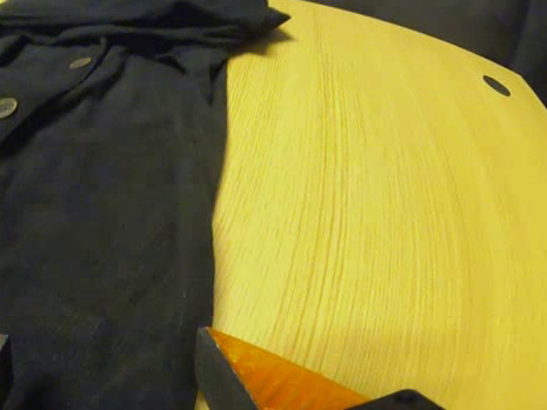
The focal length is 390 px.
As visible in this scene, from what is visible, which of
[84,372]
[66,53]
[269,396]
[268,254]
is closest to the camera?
[269,396]

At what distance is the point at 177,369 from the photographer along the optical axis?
0.502 feet

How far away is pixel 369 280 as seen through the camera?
0.225 metres

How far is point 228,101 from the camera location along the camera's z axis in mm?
313

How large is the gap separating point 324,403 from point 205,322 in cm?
9.0

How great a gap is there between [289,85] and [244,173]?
5.92 inches

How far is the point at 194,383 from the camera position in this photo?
5.95 inches

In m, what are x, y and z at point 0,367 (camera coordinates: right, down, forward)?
(-0.086, 0.065, 0.097)

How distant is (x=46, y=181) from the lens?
20.5 centimetres

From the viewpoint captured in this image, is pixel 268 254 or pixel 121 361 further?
pixel 268 254

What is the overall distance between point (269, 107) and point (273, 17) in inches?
6.38

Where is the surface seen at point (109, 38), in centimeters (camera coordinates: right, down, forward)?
(-14.1, -18.7, 32.1)

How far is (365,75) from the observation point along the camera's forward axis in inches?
16.82

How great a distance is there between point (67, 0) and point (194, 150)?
0.324 meters

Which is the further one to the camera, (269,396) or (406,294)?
(406,294)

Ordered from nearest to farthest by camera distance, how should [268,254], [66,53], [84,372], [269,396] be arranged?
[269,396] < [84,372] < [268,254] < [66,53]

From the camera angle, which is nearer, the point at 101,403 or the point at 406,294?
the point at 101,403

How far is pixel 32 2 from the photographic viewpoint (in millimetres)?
339

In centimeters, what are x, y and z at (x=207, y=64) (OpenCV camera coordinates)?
(-4.9, -14.1, 32.4)

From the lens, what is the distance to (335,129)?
1.059 feet

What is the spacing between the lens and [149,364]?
152mm

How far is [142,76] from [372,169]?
0.206 meters

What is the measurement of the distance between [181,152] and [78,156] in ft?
0.224
